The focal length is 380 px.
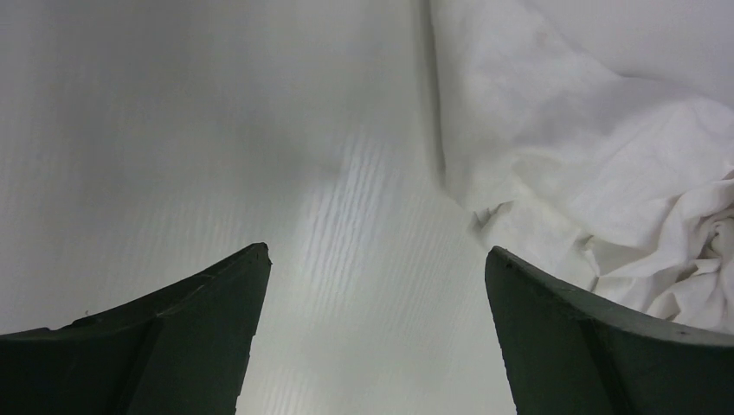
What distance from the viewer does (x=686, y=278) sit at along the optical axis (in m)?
0.341

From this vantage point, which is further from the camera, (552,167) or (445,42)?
(552,167)

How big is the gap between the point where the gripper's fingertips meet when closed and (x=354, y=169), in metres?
0.068

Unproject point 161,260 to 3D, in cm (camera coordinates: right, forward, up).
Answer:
(-10.0, 17.5, -2.5)

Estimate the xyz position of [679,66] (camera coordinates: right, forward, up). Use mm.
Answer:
(244, 294, 113)

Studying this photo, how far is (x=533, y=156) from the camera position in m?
0.252

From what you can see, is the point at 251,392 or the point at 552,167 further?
the point at 552,167

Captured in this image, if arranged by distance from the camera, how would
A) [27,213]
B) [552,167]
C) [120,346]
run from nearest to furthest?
1. [120,346]
2. [27,213]
3. [552,167]

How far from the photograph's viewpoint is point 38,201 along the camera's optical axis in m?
0.150

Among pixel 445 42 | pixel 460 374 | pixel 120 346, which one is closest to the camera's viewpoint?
pixel 120 346

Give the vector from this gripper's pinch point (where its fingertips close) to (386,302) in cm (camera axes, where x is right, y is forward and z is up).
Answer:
(0.8, 8.8, -4.1)

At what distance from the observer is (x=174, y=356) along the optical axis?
0.270 ft

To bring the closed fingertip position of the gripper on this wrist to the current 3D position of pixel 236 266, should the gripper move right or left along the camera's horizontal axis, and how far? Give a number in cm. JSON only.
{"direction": "left", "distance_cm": 4.4}

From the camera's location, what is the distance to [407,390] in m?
0.268

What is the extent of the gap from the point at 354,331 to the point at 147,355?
0.170 m

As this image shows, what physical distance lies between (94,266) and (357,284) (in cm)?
13.1

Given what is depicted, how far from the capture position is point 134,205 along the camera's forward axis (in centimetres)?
16.4

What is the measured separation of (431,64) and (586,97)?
0.420 feet

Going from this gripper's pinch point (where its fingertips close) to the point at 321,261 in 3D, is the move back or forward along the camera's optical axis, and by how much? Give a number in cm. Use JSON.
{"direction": "forward", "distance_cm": 6.1}

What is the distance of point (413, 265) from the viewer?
238mm

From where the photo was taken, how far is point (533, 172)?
0.256 m

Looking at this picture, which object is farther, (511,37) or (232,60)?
(511,37)

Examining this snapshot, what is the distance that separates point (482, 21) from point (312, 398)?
249 mm

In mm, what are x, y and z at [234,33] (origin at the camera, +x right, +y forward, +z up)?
(-61, 162, 76)

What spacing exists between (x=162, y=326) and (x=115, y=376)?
0.046 ft

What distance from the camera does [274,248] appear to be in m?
0.197

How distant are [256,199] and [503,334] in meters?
0.127
